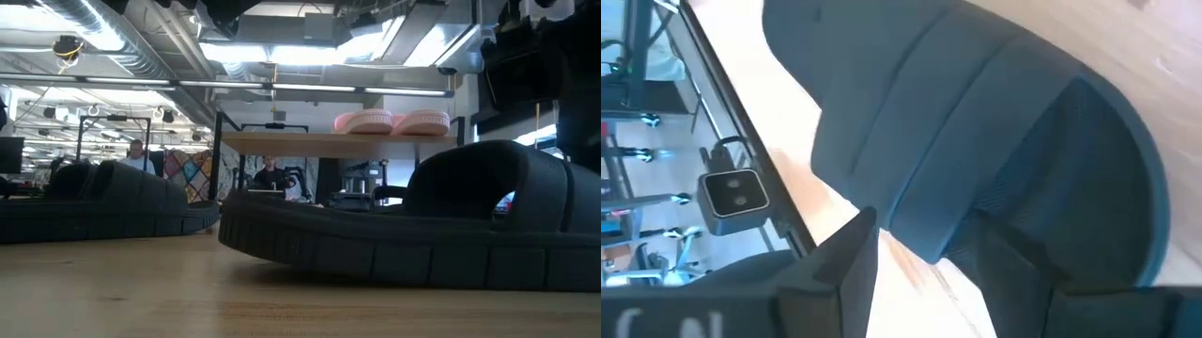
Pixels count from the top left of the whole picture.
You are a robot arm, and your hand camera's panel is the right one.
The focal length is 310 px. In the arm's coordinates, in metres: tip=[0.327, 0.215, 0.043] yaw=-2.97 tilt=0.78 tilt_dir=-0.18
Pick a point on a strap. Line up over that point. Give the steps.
Strap: at (929, 178)
Going straight down, the gripper lands at: (941, 216)
Offset right in the image ≈ -0.005 m
Offset up in the image ≈ 0.014 m
Image right, in the arm's axes = (cos(yaw), sin(yaw)) = (cos(-2.97), sin(-2.97)) = (-0.985, -0.171)
Image up, in the arm's axes = (-sin(yaw), cos(yaw)) = (0.171, -0.985)
Move = offset right · image right + offset up · image up = -0.005 · (-0.985, -0.171) + 0.014 · (0.171, -0.985) = (0.007, -0.013) m
Goal = tip + move = (0.327, 0.215) + (0.007, -0.013) = (0.334, 0.202) m
Distance to move = √(0.007² + (-0.013)²) = 0.015 m
Lined up to begin with (within 0.02 m)? 0.015 < 0.02, so yes
